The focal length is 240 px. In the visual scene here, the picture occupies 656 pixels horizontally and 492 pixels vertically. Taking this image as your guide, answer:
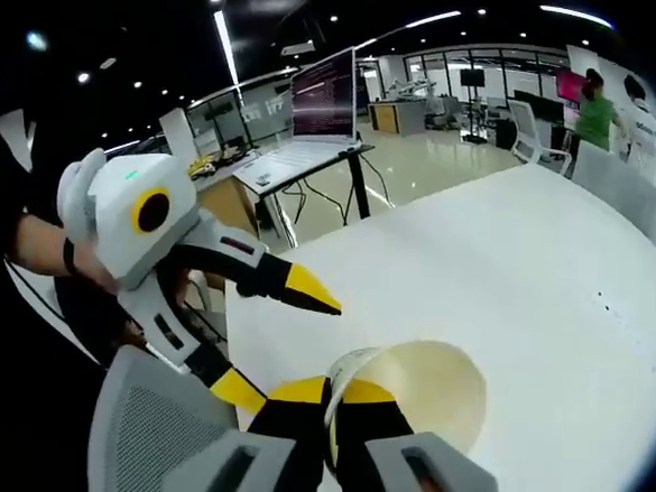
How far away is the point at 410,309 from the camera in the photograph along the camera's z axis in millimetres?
313

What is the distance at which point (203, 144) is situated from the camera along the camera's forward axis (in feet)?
15.87

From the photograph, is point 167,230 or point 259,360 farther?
point 259,360

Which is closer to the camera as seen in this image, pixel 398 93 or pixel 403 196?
pixel 403 196

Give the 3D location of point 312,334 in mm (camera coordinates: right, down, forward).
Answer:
(-23, 126, 319)

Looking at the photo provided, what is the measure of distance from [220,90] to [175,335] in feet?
20.70

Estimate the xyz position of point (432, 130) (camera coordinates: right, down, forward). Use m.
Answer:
(2.184, -2.484, 4.225)

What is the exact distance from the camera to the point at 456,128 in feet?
12.95

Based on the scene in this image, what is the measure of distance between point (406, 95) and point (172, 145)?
5450mm

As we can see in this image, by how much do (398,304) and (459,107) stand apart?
533.3 cm

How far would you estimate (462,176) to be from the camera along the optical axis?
88.11 inches

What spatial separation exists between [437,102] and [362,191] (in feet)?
15.42

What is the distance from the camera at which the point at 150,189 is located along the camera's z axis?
0.10 metres

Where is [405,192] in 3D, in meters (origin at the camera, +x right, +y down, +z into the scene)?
(0.749, -0.531, 2.173)

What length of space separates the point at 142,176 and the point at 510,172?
0.93 meters

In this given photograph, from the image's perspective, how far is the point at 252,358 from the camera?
0.30 meters

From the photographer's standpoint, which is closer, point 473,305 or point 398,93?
point 473,305

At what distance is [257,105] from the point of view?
485.8 centimetres

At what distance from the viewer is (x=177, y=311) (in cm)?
12.5

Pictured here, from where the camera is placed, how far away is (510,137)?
2.49m

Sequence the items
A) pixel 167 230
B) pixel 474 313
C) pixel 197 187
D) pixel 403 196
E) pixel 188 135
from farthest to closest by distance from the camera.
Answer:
pixel 188 135, pixel 403 196, pixel 197 187, pixel 474 313, pixel 167 230

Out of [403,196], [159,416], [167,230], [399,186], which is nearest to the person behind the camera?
[167,230]

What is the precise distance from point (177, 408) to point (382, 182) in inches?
100.68
